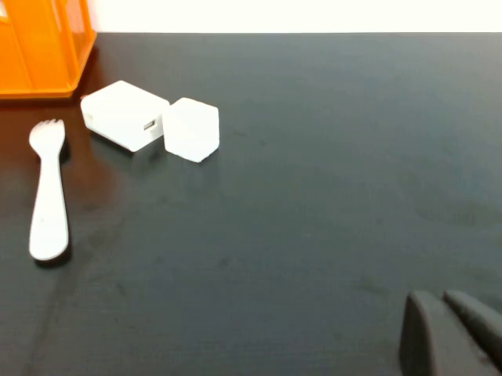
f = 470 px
Mirror this picture across its horizontal midline: is the white charger plug now left or right of centre? left
Which side of the frame, left or right, is free of the white charger plug? right
